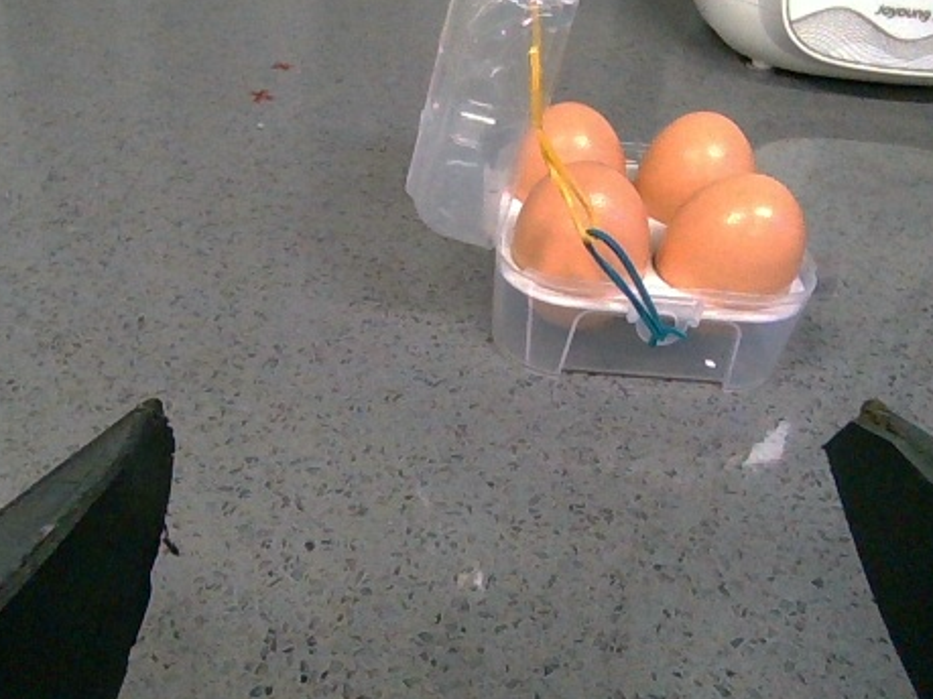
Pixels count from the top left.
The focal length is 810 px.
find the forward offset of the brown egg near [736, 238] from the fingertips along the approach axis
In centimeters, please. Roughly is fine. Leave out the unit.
13
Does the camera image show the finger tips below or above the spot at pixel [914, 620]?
Above
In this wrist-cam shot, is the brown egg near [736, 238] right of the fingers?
Yes
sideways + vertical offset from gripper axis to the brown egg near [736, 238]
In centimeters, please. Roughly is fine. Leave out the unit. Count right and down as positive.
8, 4
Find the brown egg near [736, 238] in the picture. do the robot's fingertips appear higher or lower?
Lower
